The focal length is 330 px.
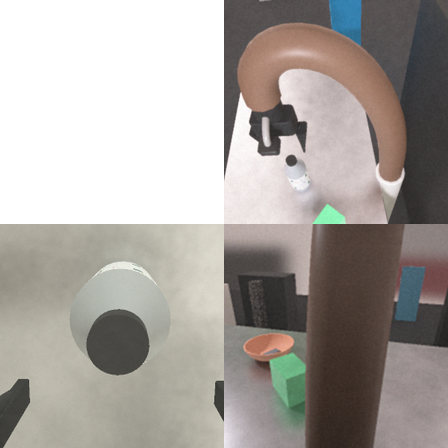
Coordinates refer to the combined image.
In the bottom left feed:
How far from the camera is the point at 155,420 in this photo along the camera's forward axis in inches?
13.76

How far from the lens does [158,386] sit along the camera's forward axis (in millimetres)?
339

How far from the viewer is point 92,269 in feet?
1.02

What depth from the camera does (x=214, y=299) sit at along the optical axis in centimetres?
31.3

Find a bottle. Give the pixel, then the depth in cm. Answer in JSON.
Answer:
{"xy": [119, 328], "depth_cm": 15.7}

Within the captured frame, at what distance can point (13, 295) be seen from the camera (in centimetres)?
32.1
